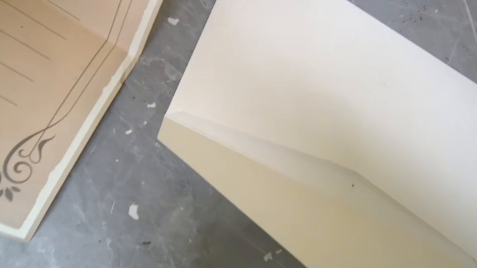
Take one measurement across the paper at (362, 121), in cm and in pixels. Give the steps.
Physical span ≈ 15.2 cm
Endpoints: (282, 245), (413, 44)
Span in the image = √((413 − 282)² + (245 − 44)²) = 240 px
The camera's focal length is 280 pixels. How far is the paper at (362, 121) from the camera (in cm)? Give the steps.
Distance from the camera = focal length × physical span / span in the image = 280 × 15.2 / 240 = 17.7 cm
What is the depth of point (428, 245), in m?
0.173
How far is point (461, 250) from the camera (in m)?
0.182
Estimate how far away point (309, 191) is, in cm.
15.7
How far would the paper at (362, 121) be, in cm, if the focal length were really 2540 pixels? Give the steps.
Distance from the camera = focal length × physical span / span in the image = 2540 × 15.2 / 240 = 160.9 cm
